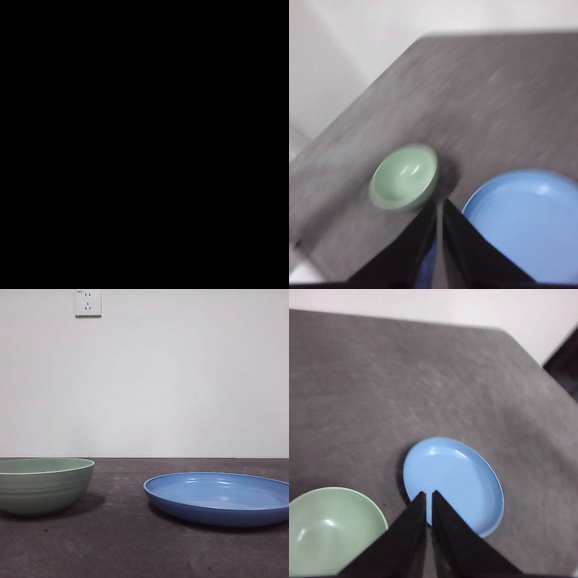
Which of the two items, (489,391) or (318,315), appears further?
(489,391)

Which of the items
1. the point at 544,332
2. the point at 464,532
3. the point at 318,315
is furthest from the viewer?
the point at 544,332

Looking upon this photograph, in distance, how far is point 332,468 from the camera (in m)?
0.44

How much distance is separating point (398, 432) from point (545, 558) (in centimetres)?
35.9

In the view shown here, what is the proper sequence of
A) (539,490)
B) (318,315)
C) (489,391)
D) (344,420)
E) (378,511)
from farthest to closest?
(489,391), (318,315), (539,490), (344,420), (378,511)

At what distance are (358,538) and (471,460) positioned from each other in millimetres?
275

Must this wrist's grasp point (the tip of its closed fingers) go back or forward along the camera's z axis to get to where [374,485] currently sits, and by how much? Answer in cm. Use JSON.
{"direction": "forward", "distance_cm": 32.4}

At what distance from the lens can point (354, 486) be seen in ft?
1.42

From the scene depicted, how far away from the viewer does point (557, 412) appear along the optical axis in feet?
2.92

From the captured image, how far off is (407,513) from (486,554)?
0.111 ft

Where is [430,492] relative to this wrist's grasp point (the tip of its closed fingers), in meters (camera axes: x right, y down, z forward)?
(-0.005, 0.074, 0.355)

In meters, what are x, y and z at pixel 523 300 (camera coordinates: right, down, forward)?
(0.346, -0.514, 1.064)

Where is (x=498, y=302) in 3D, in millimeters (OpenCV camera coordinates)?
(239, -479, 1009)

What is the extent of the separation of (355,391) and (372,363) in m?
0.12

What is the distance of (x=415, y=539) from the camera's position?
0.276 feet

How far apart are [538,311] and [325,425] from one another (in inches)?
41.29

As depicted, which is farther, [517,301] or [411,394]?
[517,301]

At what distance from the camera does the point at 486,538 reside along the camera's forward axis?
47.5 centimetres

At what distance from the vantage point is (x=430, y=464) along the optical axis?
0.52m

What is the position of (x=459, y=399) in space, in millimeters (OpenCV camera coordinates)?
(66, -88, 705)

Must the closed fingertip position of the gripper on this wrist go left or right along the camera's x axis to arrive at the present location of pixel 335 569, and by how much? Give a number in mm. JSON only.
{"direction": "left", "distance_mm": 125}

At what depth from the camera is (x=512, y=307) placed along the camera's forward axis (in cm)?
106.6

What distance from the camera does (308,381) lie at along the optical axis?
0.53m

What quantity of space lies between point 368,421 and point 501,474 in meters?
0.30

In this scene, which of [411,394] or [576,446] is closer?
[411,394]

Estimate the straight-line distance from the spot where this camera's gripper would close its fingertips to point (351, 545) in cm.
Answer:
29.8

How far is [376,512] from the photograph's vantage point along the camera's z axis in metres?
0.37
